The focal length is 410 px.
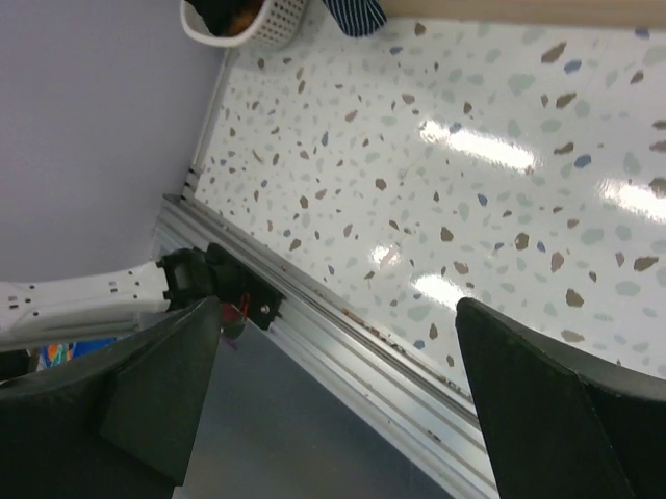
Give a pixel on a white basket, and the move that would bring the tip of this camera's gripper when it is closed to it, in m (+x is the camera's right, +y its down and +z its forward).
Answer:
[250,19], offset (-0.134, -0.372, 0.456)

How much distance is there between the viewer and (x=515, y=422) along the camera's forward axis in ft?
0.324

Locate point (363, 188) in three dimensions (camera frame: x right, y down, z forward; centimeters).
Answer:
(3.1, -9.3, 56.7)

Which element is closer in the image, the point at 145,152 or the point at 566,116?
the point at 566,116

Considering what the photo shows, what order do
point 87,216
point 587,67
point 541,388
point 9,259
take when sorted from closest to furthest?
1. point 541,388
2. point 587,67
3. point 9,259
4. point 87,216

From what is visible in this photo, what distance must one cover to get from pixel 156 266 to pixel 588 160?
54.5 cm

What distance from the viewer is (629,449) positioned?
60mm

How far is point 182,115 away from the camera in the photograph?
0.799m

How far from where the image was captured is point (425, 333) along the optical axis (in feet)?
1.672

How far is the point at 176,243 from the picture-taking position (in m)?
0.820

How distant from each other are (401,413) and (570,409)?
18.95 inches

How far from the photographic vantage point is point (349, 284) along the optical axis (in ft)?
1.896

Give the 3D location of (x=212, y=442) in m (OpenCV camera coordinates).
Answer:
(-0.234, 0.341, 0.742)

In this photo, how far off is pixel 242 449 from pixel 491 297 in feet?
1.638

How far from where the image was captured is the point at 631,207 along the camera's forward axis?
38.8 centimetres

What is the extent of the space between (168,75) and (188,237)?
11.86 inches

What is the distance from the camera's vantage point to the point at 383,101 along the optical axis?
1.809 feet

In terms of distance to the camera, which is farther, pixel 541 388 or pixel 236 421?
pixel 236 421
